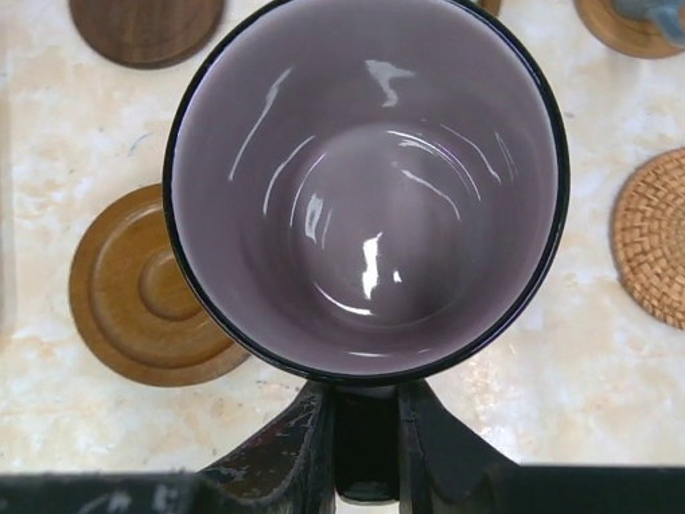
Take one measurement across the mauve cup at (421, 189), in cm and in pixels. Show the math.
Real size ≈ 8.9 cm
Edges: (167, 147), (564, 213)
Size in pixels = √((564 - 167)² + (213 - 147)²) = 402 px
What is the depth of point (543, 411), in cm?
28.4
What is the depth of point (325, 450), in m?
0.085
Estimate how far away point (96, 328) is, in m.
0.272
